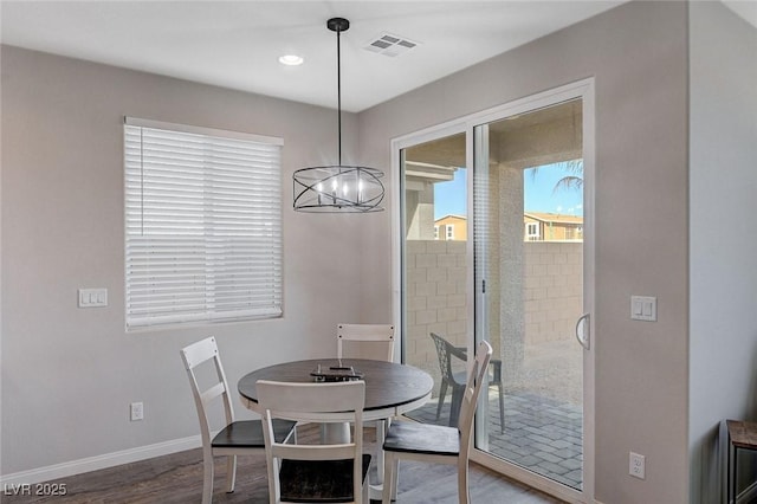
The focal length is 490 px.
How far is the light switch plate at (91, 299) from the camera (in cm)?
320.9
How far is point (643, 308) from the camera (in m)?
2.408
